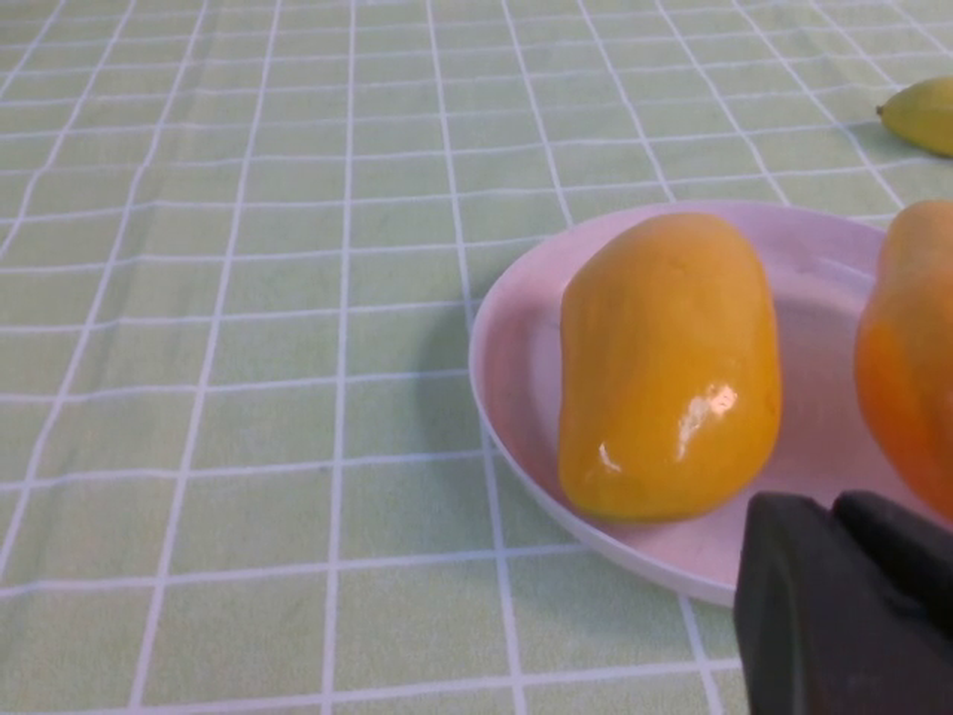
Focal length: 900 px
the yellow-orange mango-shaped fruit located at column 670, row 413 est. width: 5.9 cm.
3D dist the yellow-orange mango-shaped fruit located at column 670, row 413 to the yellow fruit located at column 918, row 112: 27.7 cm.
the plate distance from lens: 35.0 cm.
